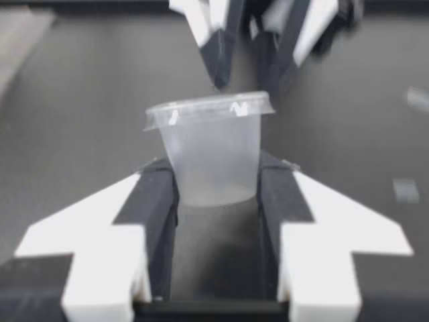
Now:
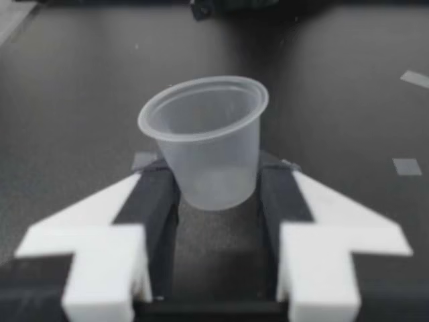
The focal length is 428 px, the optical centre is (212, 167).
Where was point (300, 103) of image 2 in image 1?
[307, 122]
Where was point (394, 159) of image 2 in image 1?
[394, 181]
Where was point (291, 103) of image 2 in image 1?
[298, 122]
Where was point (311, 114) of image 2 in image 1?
[317, 133]
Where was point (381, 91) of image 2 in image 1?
[384, 111]
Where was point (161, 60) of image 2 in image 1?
[175, 75]
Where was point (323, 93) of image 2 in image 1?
[329, 112]
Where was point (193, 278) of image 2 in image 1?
[207, 290]
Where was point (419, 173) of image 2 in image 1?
[418, 196]
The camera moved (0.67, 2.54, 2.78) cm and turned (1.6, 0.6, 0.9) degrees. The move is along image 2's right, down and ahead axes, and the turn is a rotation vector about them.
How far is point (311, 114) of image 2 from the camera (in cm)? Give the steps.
Same point in image 1: (317, 133)
Lens distortion: small
Corrected for the turn = (317, 133) rotated by (-1.6, -0.6, -0.9) degrees = (312, 143)
Parallax in y = 143 - 114 = 29 px
Pixels from centre = 143 - 167 = -24 px
Depth = (focal length * move down - pixels from centre * move ahead) / parallax = (428 * 2.54 - (-24) * 2.78) / 29 = (1087.12 - (-66.72)) / 29 = 1153.84 / 29 = 39.8 cm
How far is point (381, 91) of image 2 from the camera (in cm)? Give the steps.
Same point in image 1: (384, 111)
Lens distortion: small
Corrected for the turn = (384, 111) rotated by (-1.6, -0.6, -0.9) degrees = (377, 121)
Parallax in y = 121 - 91 = 30 px
Pixels from centre = 121 - 167 = -46 px
Depth = (focal length * move down - pixels from centre * move ahead) / parallax = (428 * 2.54 - (-46) * 2.78) / 30 = (1087.12 - (-127.88)) / 30 = 1215 / 30 = 40.5 cm
